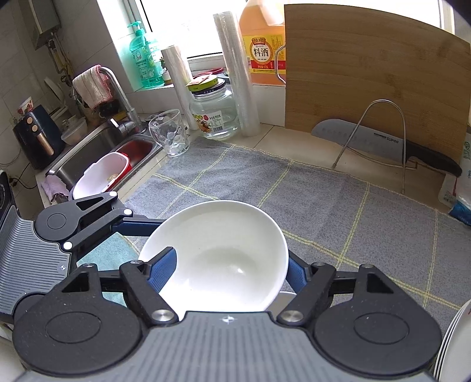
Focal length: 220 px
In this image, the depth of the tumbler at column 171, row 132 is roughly 47.3 centimetres.
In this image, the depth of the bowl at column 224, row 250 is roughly 16.0 centimetres.
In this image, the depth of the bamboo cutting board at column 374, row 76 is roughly 25.3 centimetres.
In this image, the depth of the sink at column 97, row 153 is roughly 92.0 centimetres.
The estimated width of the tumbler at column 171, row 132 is 7.6 centimetres.
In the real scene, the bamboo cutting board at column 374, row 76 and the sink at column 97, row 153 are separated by 109.5 centimetres, point to point.
